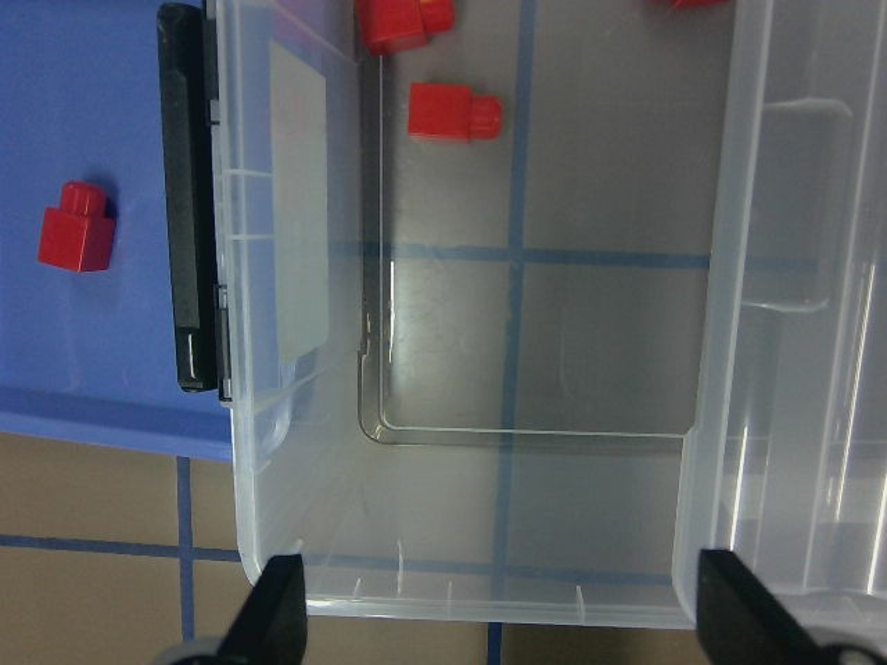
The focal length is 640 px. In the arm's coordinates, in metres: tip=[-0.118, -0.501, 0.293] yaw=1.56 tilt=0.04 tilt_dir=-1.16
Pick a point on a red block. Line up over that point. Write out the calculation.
Red block: at (78, 232)
Where the gripper would land: (484, 361)
Gap right in the image: about -0.268 m
Gap up in the image: about 0.095 m
Image right, in the arm's axes = (cos(yaw), sin(yaw)) = (cos(1.56), sin(1.56)) = (0.011, 1.000)
Image up, in the arm's axes = (-sin(yaw), cos(yaw)) = (-1.000, 0.011)
Move = gap right * image right + gap up * image up = -0.268 * (0.011, 1.000) + 0.095 * (-1.000, 0.011) = (-0.098, -0.267) m
Goal = tip + move = (-0.118, -0.501) + (-0.098, -0.267) = (-0.216, -0.768) m
Length of the move = sqrt((-0.098)^2 + (-0.267)^2) = 0.284 m
Already lined up (within 0.02 m)? 0.284 >= 0.02, so no
